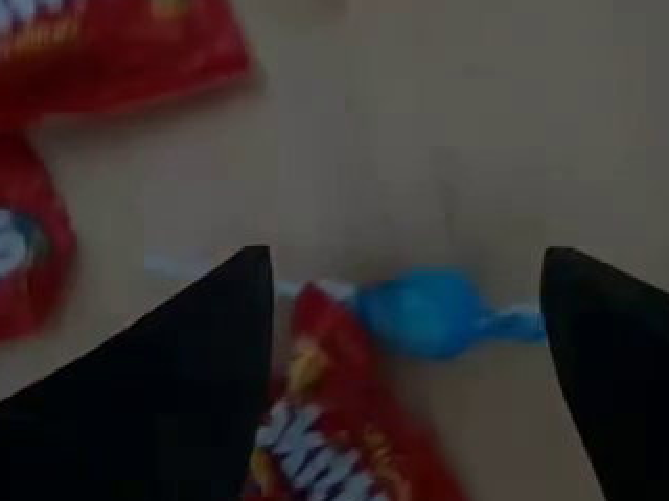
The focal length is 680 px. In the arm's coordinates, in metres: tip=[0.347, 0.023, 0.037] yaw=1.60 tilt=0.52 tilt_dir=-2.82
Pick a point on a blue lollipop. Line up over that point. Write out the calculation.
Blue lollipop: at (429, 312)
Where the gripper would land: (428, 269)
Error right in the picture ≈ 0.000 m
Error up in the picture ≈ -0.009 m
Picture right, in the arm's axes = (cos(yaw), sin(yaw)) = (cos(1.60), sin(1.60)) = (-0.029, 1.000)
Picture up, in the arm's axes = (-sin(yaw), cos(yaw)) = (-1.000, -0.029)
Move = error right * picture right + error up * picture up = 0.000 * (-0.029, 1.000) + (-0.009) * (-1.000, -0.029) = (0.009, 0.000) m
Target = tip + move = (0.347, 0.023) + (0.009, 0.000) = (0.356, 0.023) m
Length of the move = sqrt(0.009^2 + 0.000^2) = 0.009 m
Lined up already (within 0.02 m)? 0.009 < 0.02, so yes
